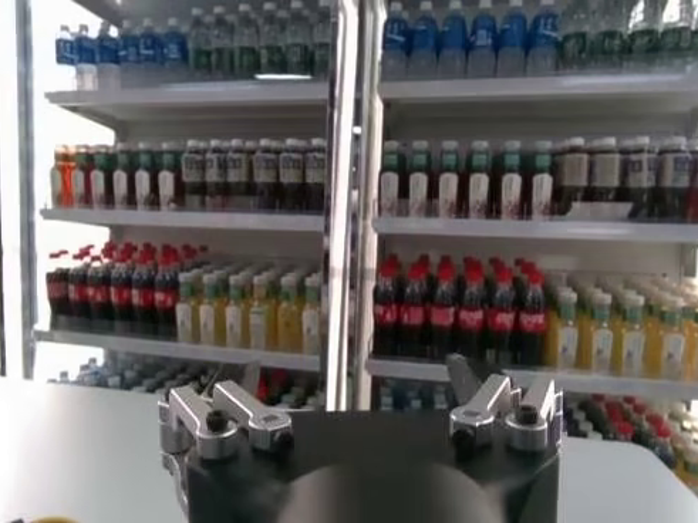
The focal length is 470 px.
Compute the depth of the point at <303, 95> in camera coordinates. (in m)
1.213 metres

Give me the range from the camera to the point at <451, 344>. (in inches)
46.1 inches

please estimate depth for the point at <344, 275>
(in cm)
108.7 centimetres

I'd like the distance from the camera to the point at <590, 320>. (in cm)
109.0 centimetres

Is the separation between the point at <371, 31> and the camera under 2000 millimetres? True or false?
True

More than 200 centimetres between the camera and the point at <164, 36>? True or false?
False

